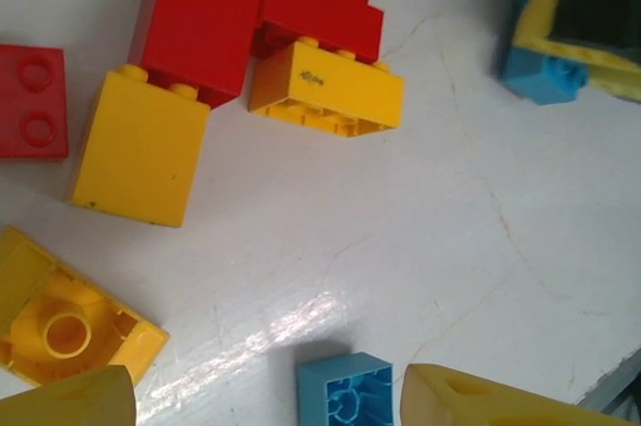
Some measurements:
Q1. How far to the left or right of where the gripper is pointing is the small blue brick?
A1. Right by 3.3 cm

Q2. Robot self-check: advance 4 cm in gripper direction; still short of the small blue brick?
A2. Yes

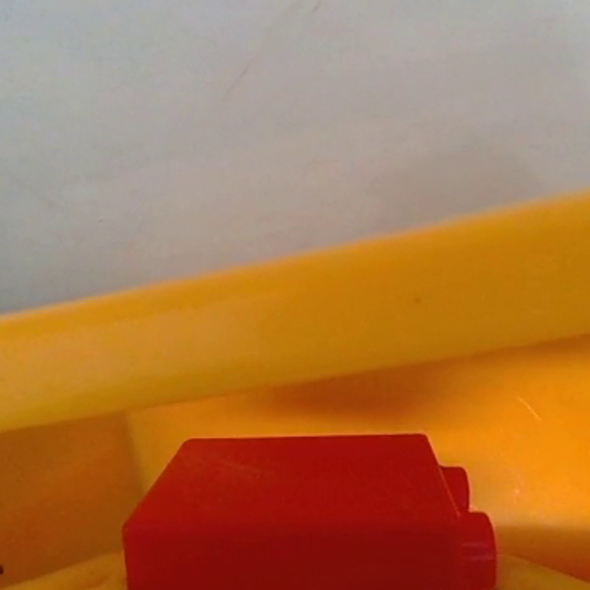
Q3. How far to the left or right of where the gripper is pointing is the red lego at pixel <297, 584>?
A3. Left by 0.3 cm

